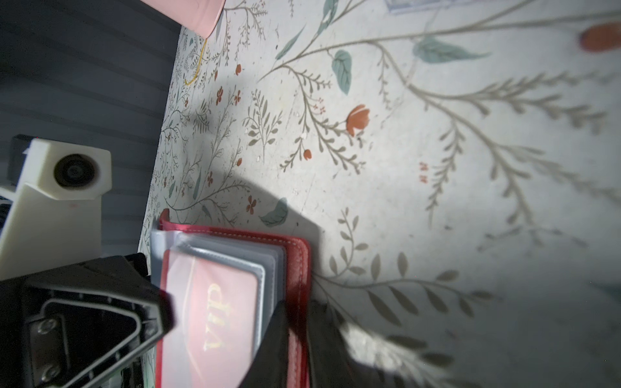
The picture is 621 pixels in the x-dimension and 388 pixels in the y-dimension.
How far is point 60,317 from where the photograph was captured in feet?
0.344

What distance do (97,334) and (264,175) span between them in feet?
0.383

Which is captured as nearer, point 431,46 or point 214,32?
point 431,46

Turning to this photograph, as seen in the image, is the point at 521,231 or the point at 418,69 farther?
the point at 418,69

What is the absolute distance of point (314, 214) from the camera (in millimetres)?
104

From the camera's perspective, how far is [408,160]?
0.245 ft

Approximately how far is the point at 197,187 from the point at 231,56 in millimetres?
126

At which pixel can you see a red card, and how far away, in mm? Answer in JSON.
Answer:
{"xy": [214, 312], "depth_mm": 103}

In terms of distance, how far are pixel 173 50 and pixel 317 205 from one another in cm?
52.2

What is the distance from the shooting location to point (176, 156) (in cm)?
31.2

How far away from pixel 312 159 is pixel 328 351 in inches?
2.93

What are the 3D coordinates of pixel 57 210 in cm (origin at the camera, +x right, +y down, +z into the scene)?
(-14.1, 1.1, 12.5)

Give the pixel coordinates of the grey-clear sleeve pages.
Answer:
[268,265]

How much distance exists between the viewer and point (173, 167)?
0.316 m

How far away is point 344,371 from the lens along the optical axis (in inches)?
2.62

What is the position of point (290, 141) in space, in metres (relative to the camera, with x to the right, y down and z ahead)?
(-0.006, -0.026, 0.124)

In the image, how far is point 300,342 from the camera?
0.295 feet

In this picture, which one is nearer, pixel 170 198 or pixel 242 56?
pixel 242 56

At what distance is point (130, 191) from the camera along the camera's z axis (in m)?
0.471
